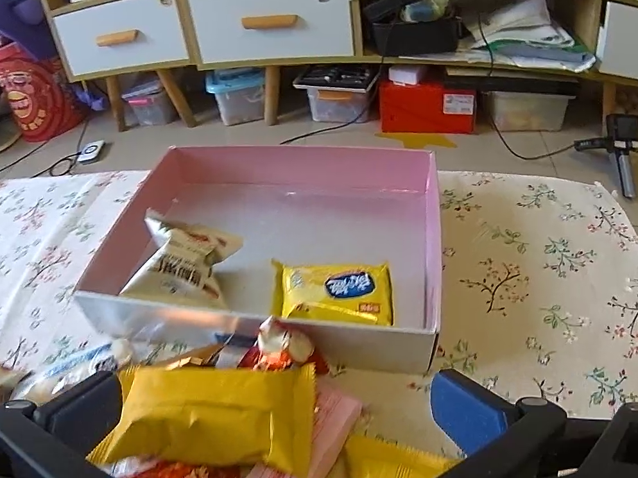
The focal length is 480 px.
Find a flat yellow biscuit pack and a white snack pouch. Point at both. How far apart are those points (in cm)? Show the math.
Flat yellow biscuit pack: pixel (335, 292), depth ≈ 31.4 cm
White snack pouch: pixel (184, 264), depth ≈ 32.7 cm
Difference in the image plane ≈ 10.4 cm
Depth difference = 32.7 - 31.4 = 1.3 cm
Distance = √(difference in the image plane² + depth difference²) = √(10.4² + 1.3²) = 10.5 cm
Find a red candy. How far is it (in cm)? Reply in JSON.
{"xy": [284, 347], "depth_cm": 27.2}
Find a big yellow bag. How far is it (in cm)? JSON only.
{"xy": [216, 418], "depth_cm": 21.9}
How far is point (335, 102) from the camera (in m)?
1.094
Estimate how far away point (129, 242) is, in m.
0.390
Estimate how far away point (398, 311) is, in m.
0.327
